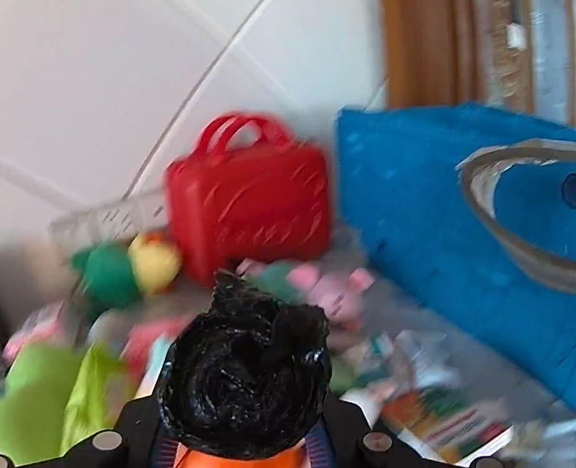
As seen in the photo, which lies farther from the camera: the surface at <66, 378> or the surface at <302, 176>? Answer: surface at <302, 176>
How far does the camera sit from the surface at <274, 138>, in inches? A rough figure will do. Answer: 27
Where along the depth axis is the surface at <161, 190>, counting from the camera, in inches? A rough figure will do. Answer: 27
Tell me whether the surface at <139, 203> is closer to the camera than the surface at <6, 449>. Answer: No.
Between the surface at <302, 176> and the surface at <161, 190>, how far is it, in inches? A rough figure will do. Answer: 10
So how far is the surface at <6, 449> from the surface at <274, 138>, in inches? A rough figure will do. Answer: 24
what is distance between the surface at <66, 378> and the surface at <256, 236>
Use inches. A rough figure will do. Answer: 15
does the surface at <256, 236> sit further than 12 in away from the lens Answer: Yes.
